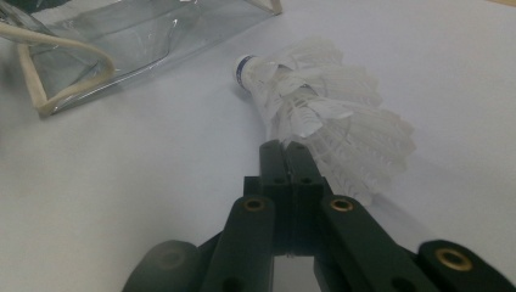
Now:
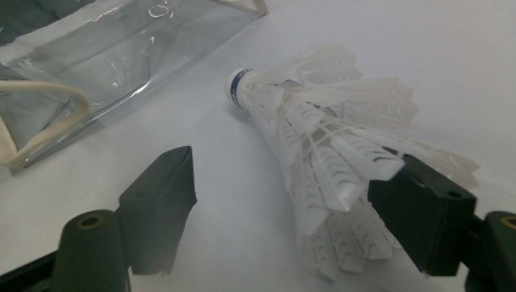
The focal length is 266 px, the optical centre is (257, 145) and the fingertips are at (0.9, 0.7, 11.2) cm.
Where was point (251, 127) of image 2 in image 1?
[249, 103]
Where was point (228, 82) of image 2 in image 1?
[235, 64]
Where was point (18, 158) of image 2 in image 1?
[49, 105]
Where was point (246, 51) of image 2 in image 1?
[256, 43]
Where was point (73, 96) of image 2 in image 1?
[101, 60]
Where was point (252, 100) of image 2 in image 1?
[253, 78]
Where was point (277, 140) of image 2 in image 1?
[266, 105]
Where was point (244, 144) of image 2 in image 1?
[240, 117]
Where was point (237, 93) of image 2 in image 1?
[242, 73]
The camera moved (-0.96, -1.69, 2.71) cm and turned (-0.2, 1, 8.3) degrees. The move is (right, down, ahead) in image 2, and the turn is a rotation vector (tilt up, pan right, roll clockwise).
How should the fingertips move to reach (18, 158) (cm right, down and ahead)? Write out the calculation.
Match in image 1: (49, 105)
Lens distortion: small
Without the rotation = (49, 105) rotated by (0.2, -1, -8.3) degrees = (38, 135)
Shift in y = 135 - 158 = -23 px
Pixels from centre = 135 - 145 = -10 px
Depth = (focal length * move down - pixels from centre * move ahead) / shift = (266 * (-1.69) - (-10) * 2.71) / (-23) = (-449.54 - (-27.1)) / (-23) = -422.44 / (-23) = 18.4 cm
Right of the camera: about -16.7 cm
Down from the camera: about 0.9 cm
Offset = (right, down, depth) - fingertips = (-16.7, 0.9, 18.4) - (0.9, 0.7, 11.2) = (-17.6, 0.2, 7.2) cm
Between the fingers? no
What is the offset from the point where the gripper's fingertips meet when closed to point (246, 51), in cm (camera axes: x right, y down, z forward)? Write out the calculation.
Match in image 1: (256, 43)
Lens distortion: small
Without the rotation = (256, 43) rotated by (0.2, -1, -8.3) degrees = (237, 43)
Shift in x = 237 - 246 = -9 px, too small to triangulate
Estimated depth: about 22.4 cm
Right of the camera = (x - centre x) * depth / focal length = (246 - 257) * 22.4 / 266 = -0.9 cm
Down from the camera = (y - centre y) * depth / focal length = (51 - 145) * 22.4 / 266 = -7.9 cm
Offset = (right, down, depth) - fingertips = (-0.9, -7.9, 22.4) - (0.9, 0.7, 11.2) = (-1.8, -8.6, 11.2) cm
Between the fingers? no
